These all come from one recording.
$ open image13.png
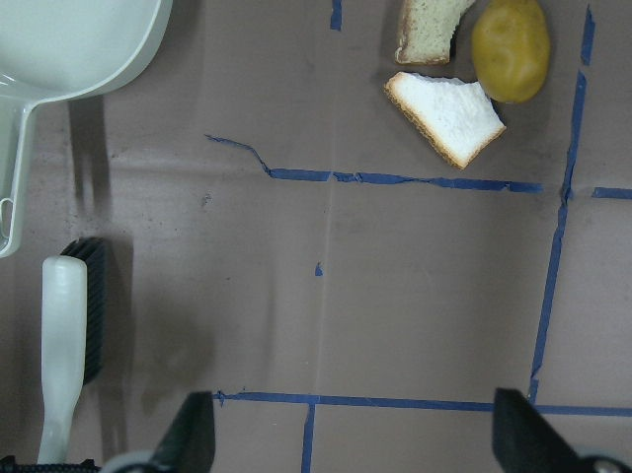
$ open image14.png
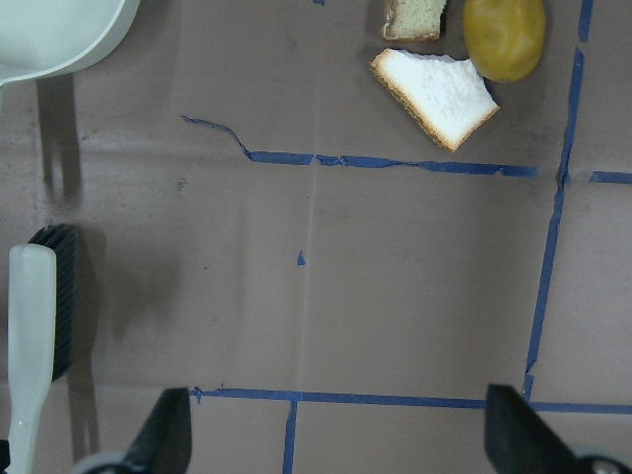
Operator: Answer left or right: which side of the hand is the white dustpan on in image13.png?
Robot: left
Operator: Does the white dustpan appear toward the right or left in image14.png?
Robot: left
